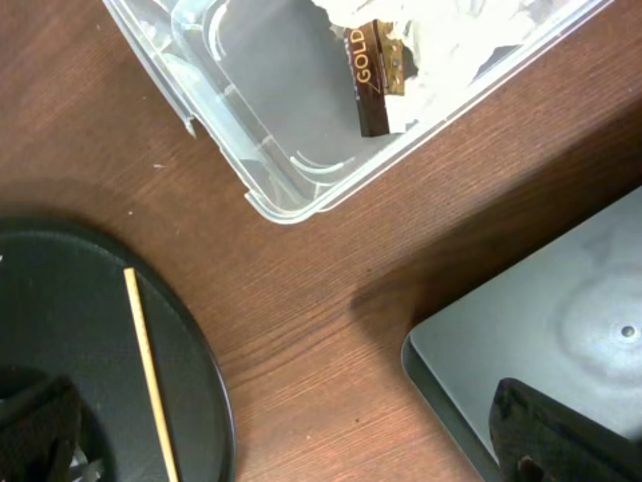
1. Report the depth value at the spot at pixel <512, 430>. Use a full sentence.
The camera sees the spot at pixel <512, 430> at a depth of 9.0 cm.
2. The spot at pixel <197, 252> is how far from the camera? Use a full sentence.
The spot at pixel <197, 252> appears at a camera distance of 33.9 cm.
3. The spot at pixel <107, 454> or the spot at pixel <444, 228>, which one's closer? Use a full sentence.
Of the spot at pixel <444, 228> and the spot at pixel <107, 454>, the lower depth value goes to the spot at pixel <444, 228>.
4. distance camera the spot at pixel <355, 295>
Use a full sentence.
The image puts the spot at pixel <355, 295> at a depth of 32.9 cm.
5. Determine the distance from the spot at pixel <475, 127> to the spot at pixel <174, 216>. Use a full sentence.
Going straight from the spot at pixel <475, 127> to the spot at pixel <174, 216> covers 23.2 cm.
6. Camera-to-spot at pixel <174, 216> range? Use a full sentence.
Measured from the camera, the spot at pixel <174, 216> is 33.8 cm away.
7. the depth at the spot at pixel <475, 127>? Use a full sentence.
In camera coordinates, the spot at pixel <475, 127> has a depth of 30.7 cm.
8. Tell me how far it is between the spot at pixel <444, 228> and the spot at pixel <512, 430>. Use a full sentence.
The distance separating the spot at pixel <444, 228> and the spot at pixel <512, 430> is roughly 23.7 cm.
